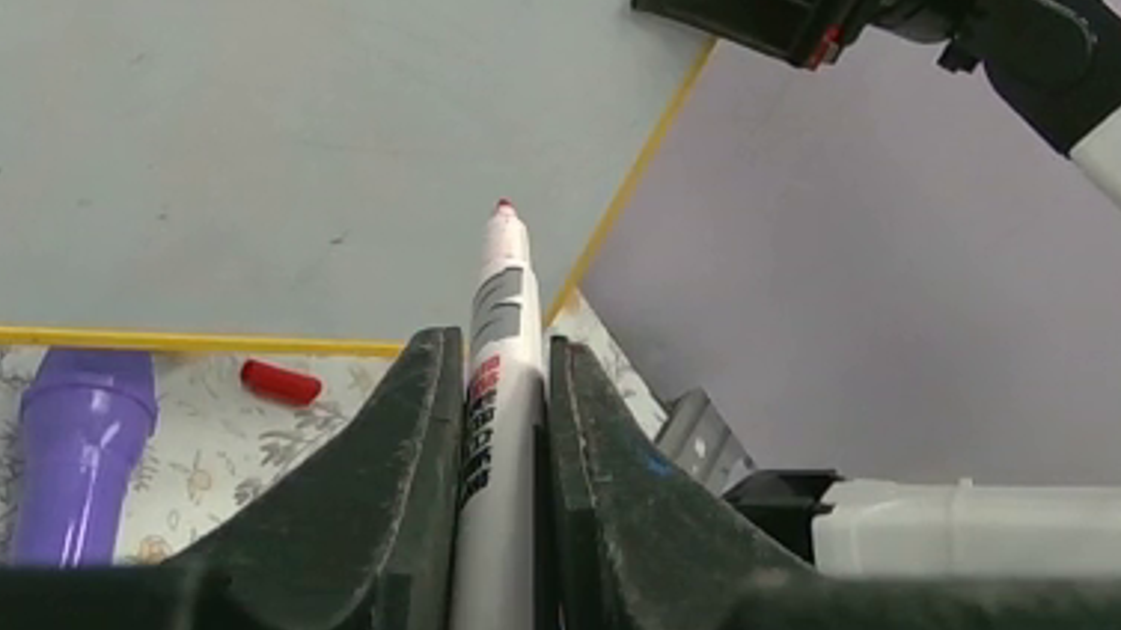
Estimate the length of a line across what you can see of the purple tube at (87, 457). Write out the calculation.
Actual span ≈ 3.7 cm
Opposite edges: (25, 454), (135, 461)
Span in the image = √((135 - 25)² + (461 - 454)²) = 110 px
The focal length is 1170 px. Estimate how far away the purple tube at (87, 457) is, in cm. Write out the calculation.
Distance from the camera = focal length × actual span / span in the image = 1170 × 3.7 / 110 = 39.4 cm
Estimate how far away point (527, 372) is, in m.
0.142
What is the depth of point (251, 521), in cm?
8.6
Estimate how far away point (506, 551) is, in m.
0.105
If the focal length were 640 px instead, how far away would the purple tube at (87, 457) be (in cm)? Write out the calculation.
Distance from the camera = focal length × actual span / span in the image = 640 × 3.7 / 110 = 21.5 cm
